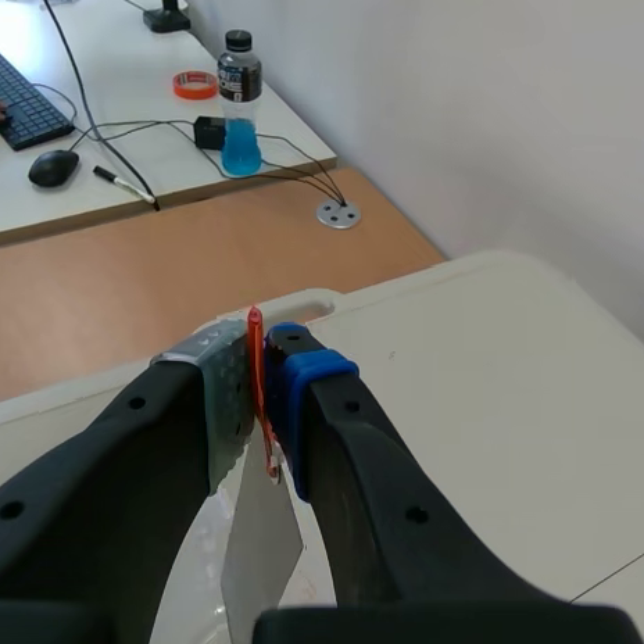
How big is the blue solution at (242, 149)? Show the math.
Actual size ≈ 9.1 cm
Edge pixels: (242, 120), (242, 175)
Size in the image = 175 − 120 = 55 px
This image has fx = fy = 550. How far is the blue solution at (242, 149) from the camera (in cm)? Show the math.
Depth = focal length × actual size / size in the image = 550 × 9.1 / 55 = 91.0 cm
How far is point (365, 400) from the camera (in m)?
0.093
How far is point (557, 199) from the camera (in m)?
0.642
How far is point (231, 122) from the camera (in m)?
0.909
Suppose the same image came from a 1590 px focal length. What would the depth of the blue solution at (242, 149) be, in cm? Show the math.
Depth = focal length × actual size / size in the image = 1590 × 9.1 / 55 = 263.1 cm
